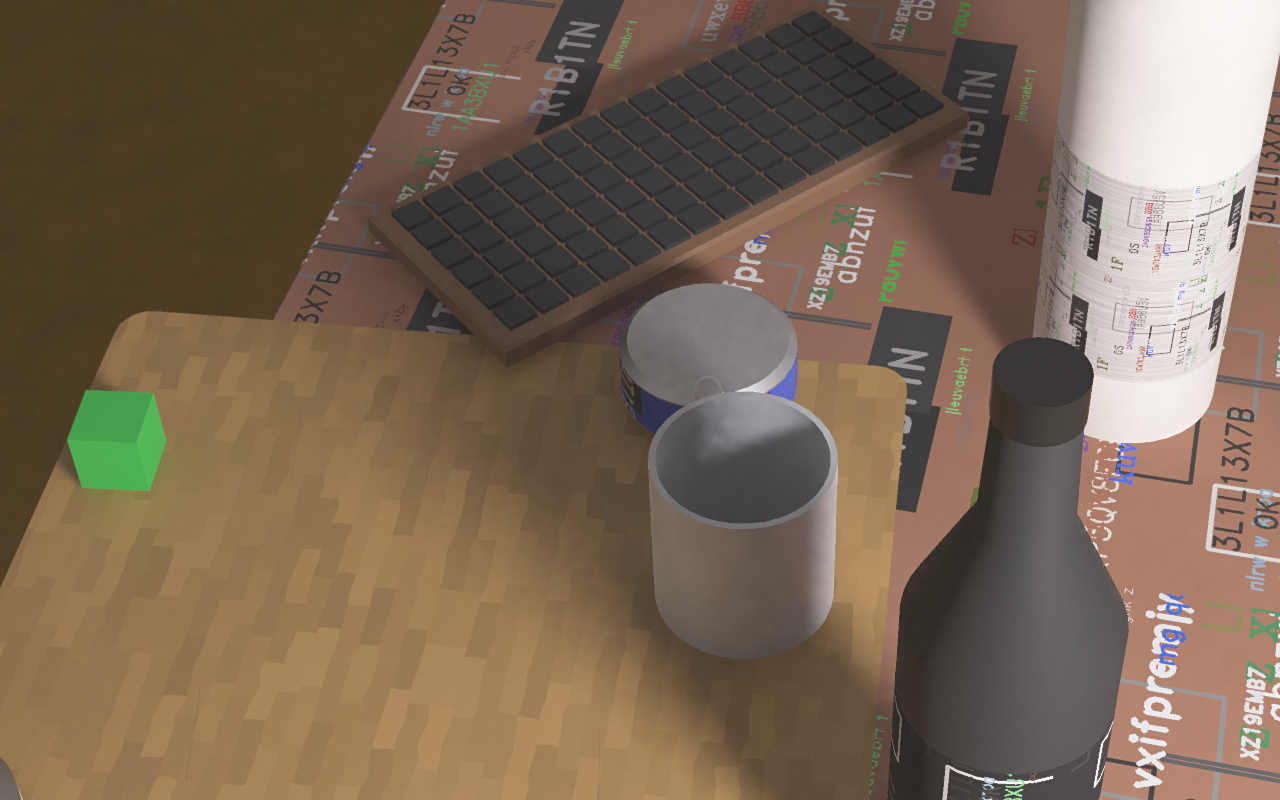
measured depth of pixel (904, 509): 105.2 cm
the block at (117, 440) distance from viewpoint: 105.7 cm
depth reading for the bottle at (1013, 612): 72.8 cm
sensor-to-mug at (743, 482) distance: 102.7 cm
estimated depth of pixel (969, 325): 113.7 cm
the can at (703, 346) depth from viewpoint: 108.3 cm
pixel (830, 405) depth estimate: 110.1 cm
